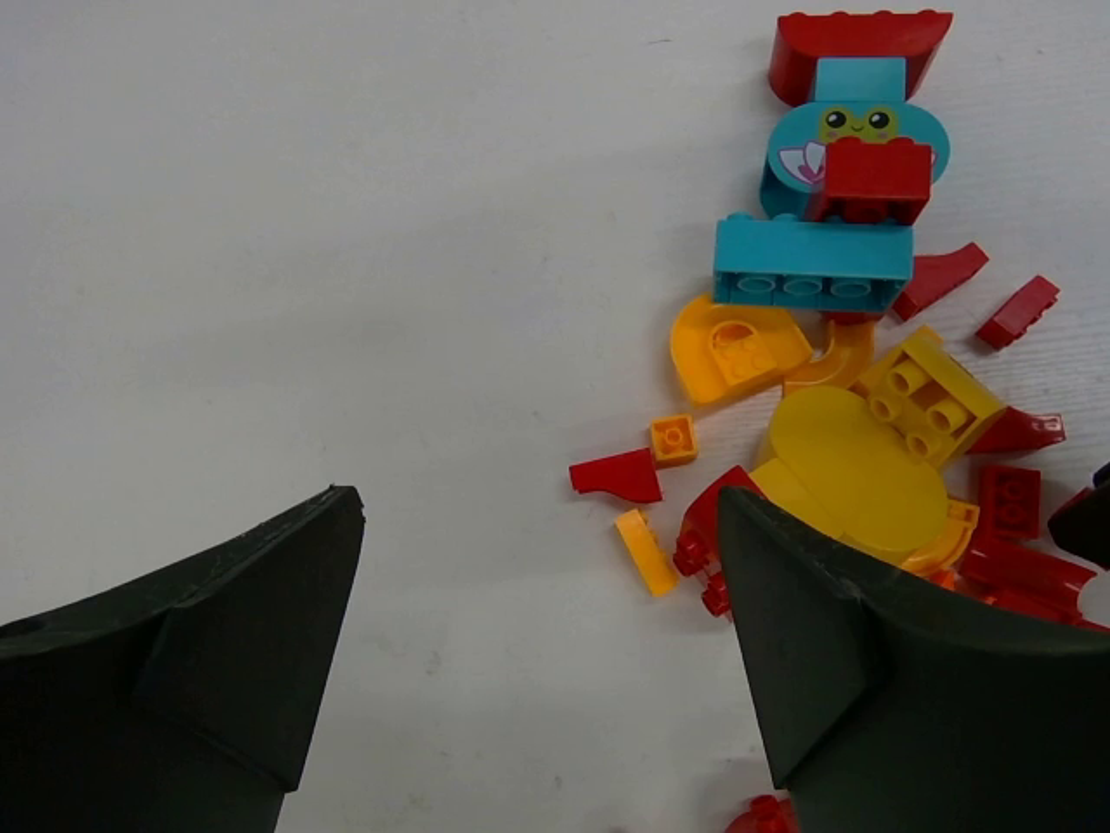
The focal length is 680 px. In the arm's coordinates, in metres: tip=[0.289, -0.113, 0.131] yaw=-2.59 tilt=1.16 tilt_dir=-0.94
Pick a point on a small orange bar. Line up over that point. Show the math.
Small orange bar: at (642, 552)
Where the gripper would land: (598, 546)
Offset right in the picture ≈ 0.018 m
Offset up in the picture ≈ -0.004 m
Picture right, in the arm's axes = (cos(yaw), sin(yaw)) = (cos(-2.59), sin(-2.59)) = (-0.852, -0.524)
Picture up, in the arm's axes = (-sin(yaw), cos(yaw)) = (0.524, -0.852)
Move = offset right · picture right + offset up · picture up = 0.018 · (-0.852, -0.524) + (-0.004) · (0.524, -0.852) = (-0.017, -0.006) m
New position = tip + move = (0.289, -0.113) + (-0.017, -0.006) = (0.272, -0.119) m
Distance to move = √((-0.017)² + (-0.006)²) = 0.018 m
Lined up to begin with (within 0.02 m)? 0.018 < 0.02, so yes
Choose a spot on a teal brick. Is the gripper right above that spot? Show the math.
Teal brick: at (816, 261)
Where the gripper would land: (598, 546)
Offset right in the picture ≈ 0.080 m
Offset up in the picture ≈ 0.086 m
Picture right, in the arm's axes = (cos(yaw), sin(yaw)) = (cos(-2.59), sin(-2.59)) = (-0.852, -0.524)
Picture up, in the arm's axes = (-sin(yaw), cos(yaw)) = (0.524, -0.852)
Move = offset right · picture right + offset up · picture up = 0.080 · (-0.852, -0.524) + 0.086 · (0.524, -0.852) = (-0.023, -0.115) m
New position = tip + move = (0.289, -0.113) + (-0.023, -0.115) = (0.266, -0.228) m
Distance to move = √((-0.023)² + (-0.115)²) = 0.117 m
Lined up (within 0.02 m)? 0.117 ≥ 0.02, so no
